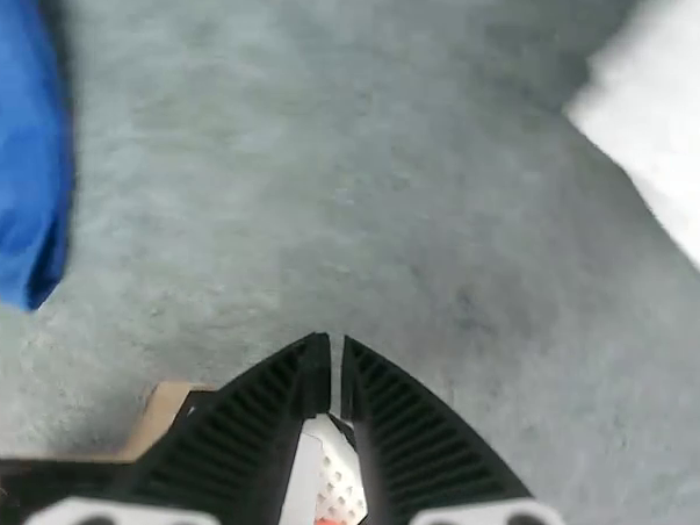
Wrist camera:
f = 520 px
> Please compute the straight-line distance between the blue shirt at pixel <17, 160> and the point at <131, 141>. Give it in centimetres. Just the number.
4.6
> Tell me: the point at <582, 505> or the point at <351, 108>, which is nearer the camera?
point at <351, 108>
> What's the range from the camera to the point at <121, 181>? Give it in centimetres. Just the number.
20.2
